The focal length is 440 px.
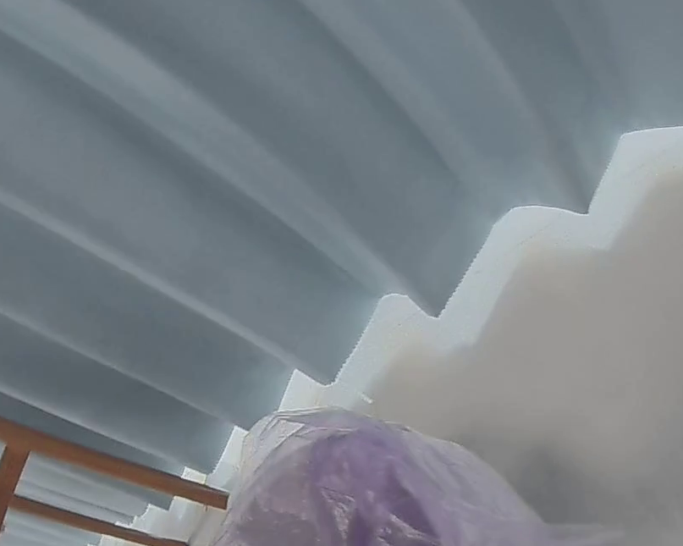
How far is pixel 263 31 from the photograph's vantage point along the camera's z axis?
0.421 m

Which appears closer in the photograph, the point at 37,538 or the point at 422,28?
the point at 422,28

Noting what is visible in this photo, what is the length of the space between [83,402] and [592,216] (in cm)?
81.7

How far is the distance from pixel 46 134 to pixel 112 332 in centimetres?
27.6

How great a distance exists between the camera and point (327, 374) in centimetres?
62.3

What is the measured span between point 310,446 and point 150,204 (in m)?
0.382

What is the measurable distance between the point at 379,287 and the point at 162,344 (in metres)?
0.326

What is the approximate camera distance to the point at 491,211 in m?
0.571

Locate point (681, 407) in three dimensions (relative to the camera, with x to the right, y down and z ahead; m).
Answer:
(0.290, 0.093, 0.300)

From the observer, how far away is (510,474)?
378mm

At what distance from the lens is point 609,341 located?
39.2cm

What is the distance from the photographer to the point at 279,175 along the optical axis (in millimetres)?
448

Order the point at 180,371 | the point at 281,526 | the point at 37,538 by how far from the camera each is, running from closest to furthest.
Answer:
the point at 281,526, the point at 180,371, the point at 37,538

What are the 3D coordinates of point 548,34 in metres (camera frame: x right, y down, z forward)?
(0.197, -0.248, 0.411)

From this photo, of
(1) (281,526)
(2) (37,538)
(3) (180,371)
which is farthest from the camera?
(2) (37,538)

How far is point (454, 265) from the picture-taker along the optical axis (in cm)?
55.5

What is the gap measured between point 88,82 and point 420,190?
39.0 cm

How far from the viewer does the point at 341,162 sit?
0.469 metres

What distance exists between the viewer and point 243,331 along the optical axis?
56.7 centimetres

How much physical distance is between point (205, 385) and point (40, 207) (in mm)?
344

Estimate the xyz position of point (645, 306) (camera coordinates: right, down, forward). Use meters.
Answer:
(0.300, 0.016, 0.386)

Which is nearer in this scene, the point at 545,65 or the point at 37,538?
the point at 545,65

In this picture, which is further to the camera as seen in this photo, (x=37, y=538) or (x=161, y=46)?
(x=37, y=538)
